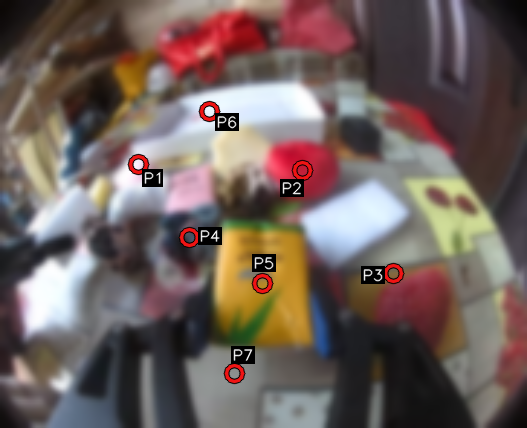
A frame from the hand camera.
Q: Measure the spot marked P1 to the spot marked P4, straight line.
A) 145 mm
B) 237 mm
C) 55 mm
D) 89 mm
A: A)
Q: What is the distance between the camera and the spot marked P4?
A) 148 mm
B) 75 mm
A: A)
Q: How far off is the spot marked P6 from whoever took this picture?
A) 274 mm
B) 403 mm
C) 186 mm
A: B)
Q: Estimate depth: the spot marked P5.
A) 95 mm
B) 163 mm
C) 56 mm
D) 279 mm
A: A)
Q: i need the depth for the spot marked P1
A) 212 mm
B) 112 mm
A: A)
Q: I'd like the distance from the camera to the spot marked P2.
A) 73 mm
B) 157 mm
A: B)
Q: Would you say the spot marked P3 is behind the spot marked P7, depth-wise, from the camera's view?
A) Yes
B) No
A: A)
